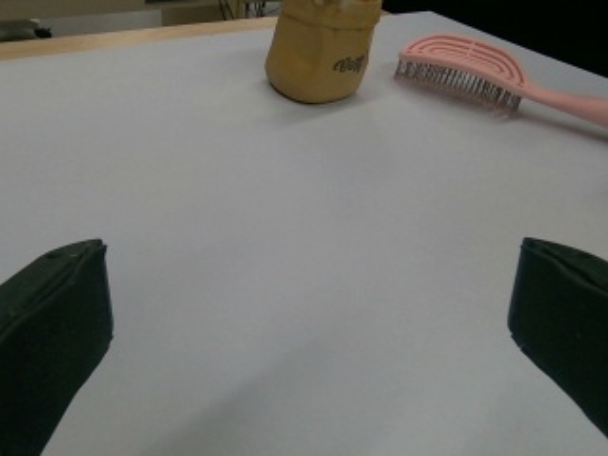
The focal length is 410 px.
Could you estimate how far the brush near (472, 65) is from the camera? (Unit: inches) Approximately 15.1 in.
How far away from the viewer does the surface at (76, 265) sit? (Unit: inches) 2.8 in.
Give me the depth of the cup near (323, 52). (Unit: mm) Roughly 308 mm from the viewpoint.
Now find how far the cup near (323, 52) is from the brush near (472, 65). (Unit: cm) Roughly 15.5 cm in a straight line.
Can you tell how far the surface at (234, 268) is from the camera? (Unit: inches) It's roughly 7.6 in from the lens.
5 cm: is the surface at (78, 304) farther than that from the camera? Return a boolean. True
